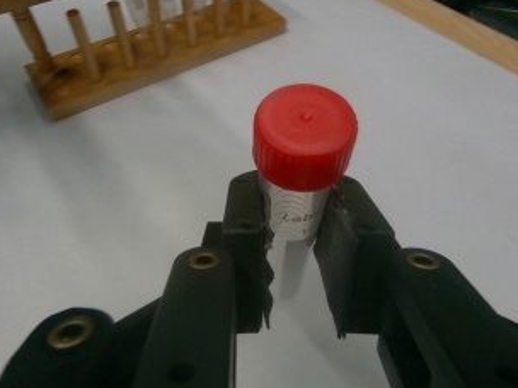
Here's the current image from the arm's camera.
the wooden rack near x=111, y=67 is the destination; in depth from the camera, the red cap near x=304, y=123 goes farther
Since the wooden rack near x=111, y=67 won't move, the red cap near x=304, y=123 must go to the left in the image to meet it.
